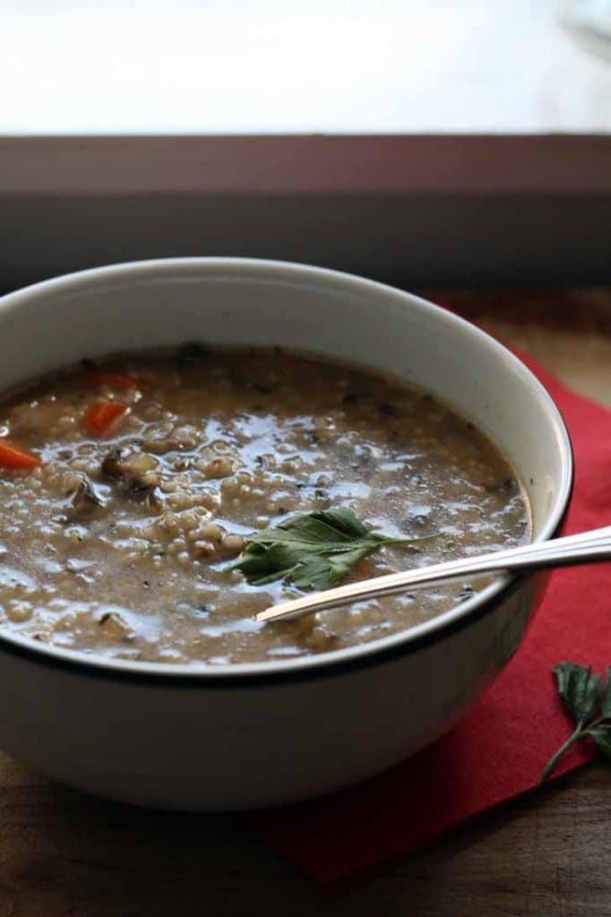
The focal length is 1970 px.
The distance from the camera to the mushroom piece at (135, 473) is 0.477 metres.
